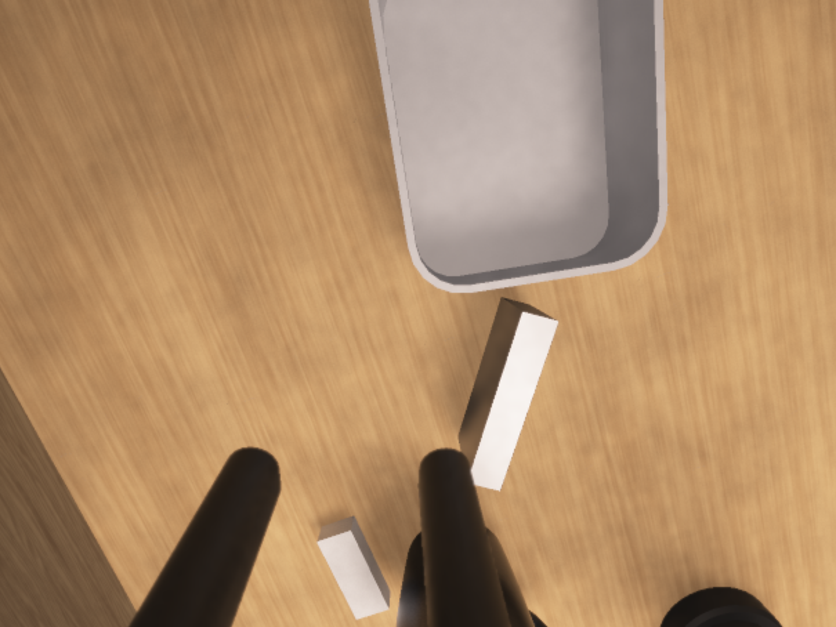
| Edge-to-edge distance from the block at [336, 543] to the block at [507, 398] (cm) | 10.3 centimetres |
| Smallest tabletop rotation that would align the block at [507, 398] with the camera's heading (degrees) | 14 deg |
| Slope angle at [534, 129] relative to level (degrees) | 0 deg |
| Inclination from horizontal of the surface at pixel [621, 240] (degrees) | 90 deg |
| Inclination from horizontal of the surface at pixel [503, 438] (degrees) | 0 deg |
